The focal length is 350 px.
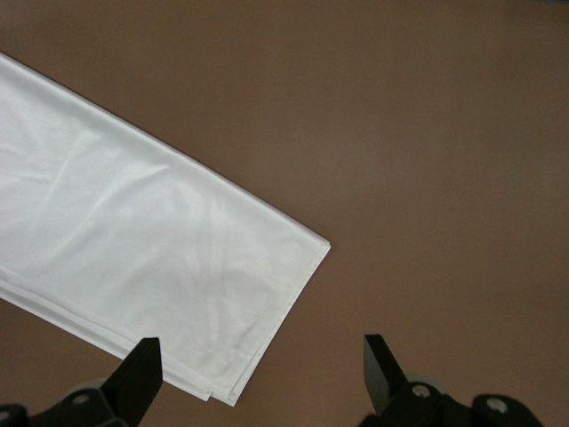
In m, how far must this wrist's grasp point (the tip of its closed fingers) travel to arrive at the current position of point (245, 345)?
0.475

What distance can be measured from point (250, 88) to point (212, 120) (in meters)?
0.084

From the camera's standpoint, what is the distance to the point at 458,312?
62.4 centimetres

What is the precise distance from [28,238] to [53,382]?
0.250 meters

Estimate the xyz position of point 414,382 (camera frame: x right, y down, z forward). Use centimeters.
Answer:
(4.0, 5.2, 10.7)

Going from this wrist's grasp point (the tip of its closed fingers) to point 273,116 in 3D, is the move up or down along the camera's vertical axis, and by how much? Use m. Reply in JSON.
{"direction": "up", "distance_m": 0.226}

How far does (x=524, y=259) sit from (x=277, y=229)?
45.4 cm

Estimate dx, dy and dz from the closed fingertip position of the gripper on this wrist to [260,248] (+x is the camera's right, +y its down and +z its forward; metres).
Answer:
(-0.035, -0.002, 0.430)

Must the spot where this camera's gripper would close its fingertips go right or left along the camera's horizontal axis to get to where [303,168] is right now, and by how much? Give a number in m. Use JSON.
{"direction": "right", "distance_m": 0.040}

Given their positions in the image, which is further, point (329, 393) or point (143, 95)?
point (329, 393)

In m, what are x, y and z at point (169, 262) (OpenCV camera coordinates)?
(-0.200, 0.082, 0.587)

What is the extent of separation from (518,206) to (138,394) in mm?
688

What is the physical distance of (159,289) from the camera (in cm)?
58.9

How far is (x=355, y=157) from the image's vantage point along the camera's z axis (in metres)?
0.596

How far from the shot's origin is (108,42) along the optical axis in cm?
56.3

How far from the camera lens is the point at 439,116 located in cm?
59.9

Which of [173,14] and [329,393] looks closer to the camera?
[173,14]

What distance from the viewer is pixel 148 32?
565 mm

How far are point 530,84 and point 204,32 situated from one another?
22.59 inches

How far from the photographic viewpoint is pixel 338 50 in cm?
58.4

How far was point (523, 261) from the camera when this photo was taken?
0.624m

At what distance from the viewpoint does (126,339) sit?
1.930 feet

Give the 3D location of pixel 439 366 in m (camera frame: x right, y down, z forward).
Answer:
(0.282, 0.280, 0.628)

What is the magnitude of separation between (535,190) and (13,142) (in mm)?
905
